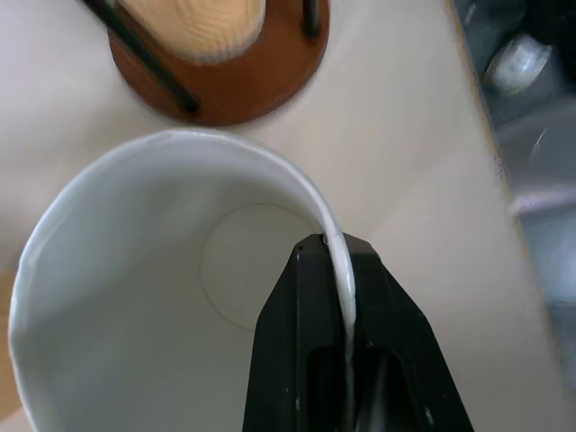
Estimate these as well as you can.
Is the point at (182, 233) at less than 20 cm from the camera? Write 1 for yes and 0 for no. 1
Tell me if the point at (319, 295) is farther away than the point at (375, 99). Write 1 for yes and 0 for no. 0
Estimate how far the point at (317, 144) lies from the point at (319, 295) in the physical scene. Looks like 11.8 cm.
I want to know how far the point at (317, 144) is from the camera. It's 17.2 cm away.
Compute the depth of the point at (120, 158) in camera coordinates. Depth: 7.7 cm.
